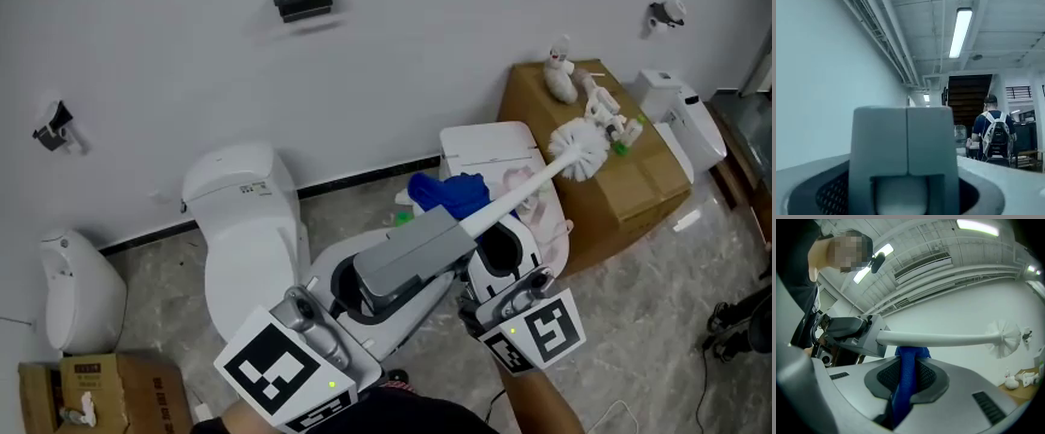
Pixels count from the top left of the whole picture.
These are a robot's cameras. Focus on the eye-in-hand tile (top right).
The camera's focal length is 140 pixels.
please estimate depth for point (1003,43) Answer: 97.5 in.
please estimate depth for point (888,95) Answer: 114.6 in.
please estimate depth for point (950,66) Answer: 138.9 in.
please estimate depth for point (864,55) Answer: 74.7 in.
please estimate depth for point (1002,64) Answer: 131.6 in.
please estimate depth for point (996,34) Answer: 87.5 in.
